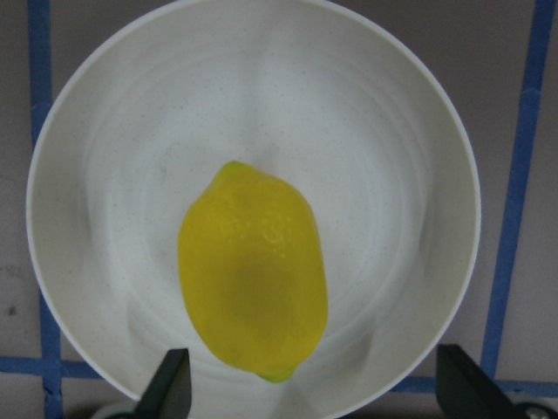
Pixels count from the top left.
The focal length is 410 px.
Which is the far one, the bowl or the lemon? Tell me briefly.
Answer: The bowl.
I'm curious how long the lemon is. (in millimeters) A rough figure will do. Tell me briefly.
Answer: Somewhere around 88 millimeters.
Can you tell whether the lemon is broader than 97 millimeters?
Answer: nope
